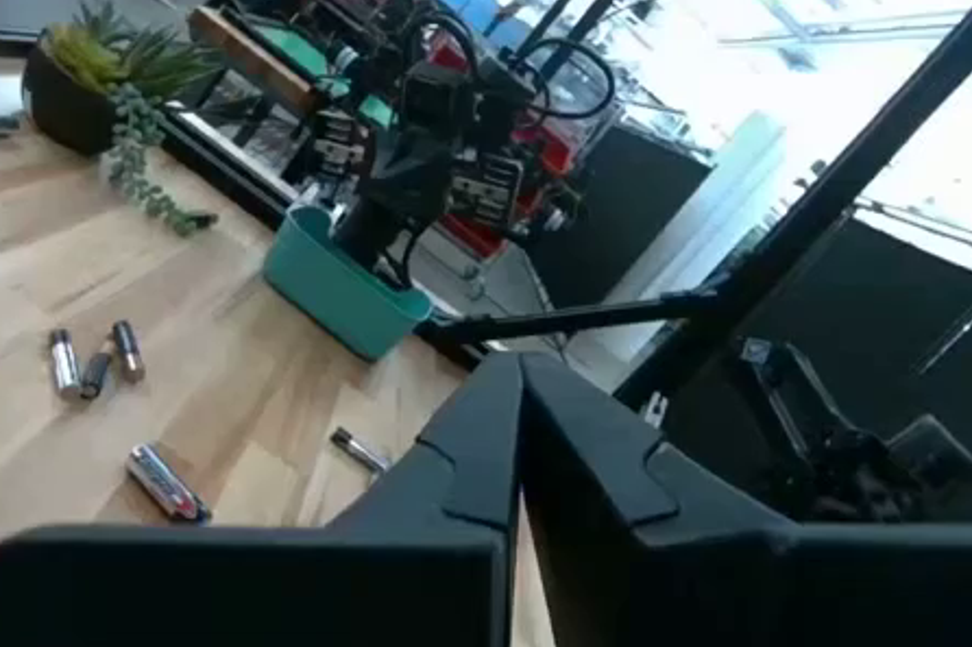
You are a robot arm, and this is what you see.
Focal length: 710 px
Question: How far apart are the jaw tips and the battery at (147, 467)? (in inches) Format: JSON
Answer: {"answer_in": 11.7}

